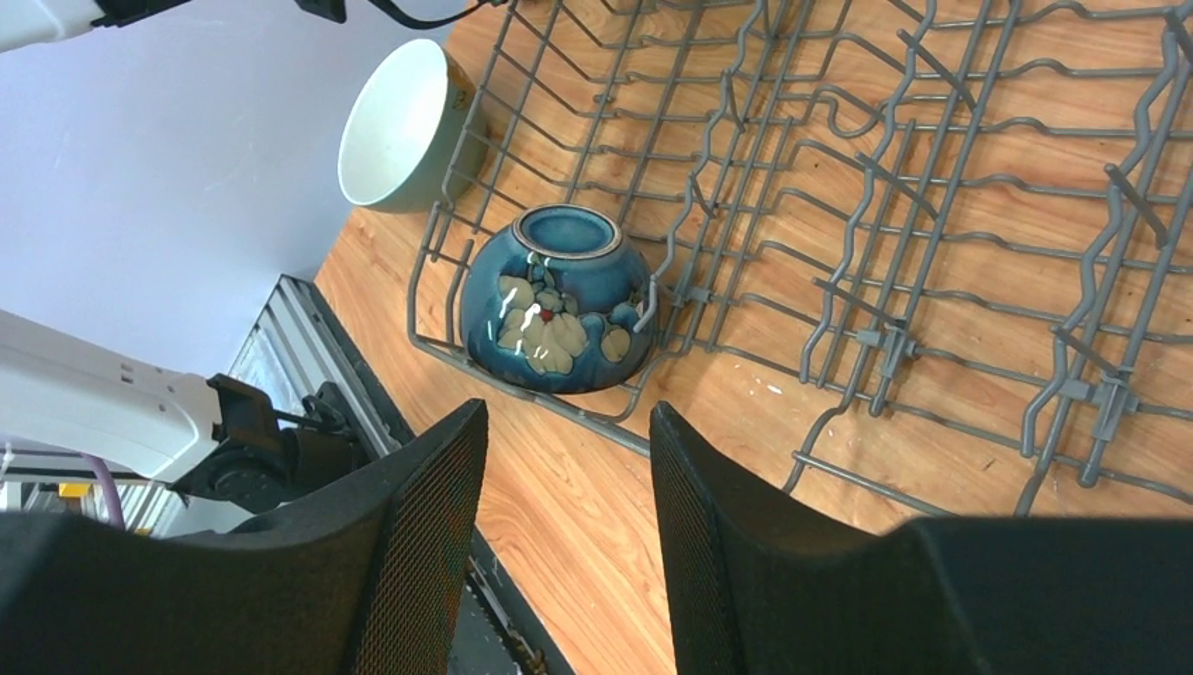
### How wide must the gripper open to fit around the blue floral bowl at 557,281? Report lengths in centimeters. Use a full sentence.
Width-wise, the blue floral bowl at 557,281 comes in at 9.9 cm.

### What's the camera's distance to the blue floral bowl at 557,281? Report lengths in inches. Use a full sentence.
Seen from the camera, the blue floral bowl at 557,281 lies at a depth of 12.3 in.

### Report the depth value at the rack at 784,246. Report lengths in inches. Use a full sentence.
The z-distance from the camera to the rack at 784,246 is 13.3 in.

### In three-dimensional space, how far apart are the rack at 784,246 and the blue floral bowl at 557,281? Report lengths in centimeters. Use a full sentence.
In the real scene, the rack at 784,246 and the blue floral bowl at 557,281 are separated by 13.0 cm, point to point.

